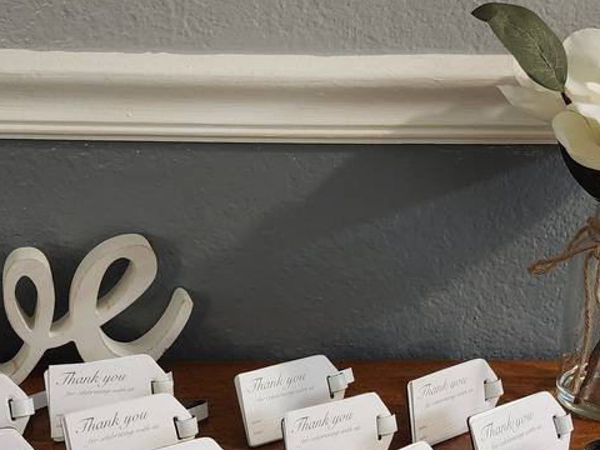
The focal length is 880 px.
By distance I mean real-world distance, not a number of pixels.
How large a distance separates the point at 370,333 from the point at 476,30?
0.36 meters

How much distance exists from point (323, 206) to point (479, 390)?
0.90 ft

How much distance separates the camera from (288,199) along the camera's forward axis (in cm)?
99

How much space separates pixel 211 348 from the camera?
1030 millimetres

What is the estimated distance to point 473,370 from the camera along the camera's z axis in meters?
0.85

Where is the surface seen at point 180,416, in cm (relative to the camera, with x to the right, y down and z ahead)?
(-11, 17, 78)

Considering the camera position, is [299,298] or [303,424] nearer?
[303,424]

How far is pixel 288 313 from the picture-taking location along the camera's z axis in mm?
1023

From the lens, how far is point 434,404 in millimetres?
818

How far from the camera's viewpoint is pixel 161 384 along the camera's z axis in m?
0.85

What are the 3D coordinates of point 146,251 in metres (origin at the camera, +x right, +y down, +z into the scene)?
(-0.16, 0.03, 0.95)

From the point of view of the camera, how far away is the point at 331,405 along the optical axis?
76 cm

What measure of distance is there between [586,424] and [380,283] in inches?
11.1

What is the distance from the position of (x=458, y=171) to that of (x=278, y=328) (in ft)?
0.90

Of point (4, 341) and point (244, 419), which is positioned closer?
point (244, 419)

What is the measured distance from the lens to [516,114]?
0.95m

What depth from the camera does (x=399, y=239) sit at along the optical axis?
1005 mm

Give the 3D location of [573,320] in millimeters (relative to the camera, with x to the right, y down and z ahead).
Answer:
(285, 100, 902)

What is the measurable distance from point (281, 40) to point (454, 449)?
46 centimetres

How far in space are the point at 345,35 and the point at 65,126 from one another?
12.3 inches
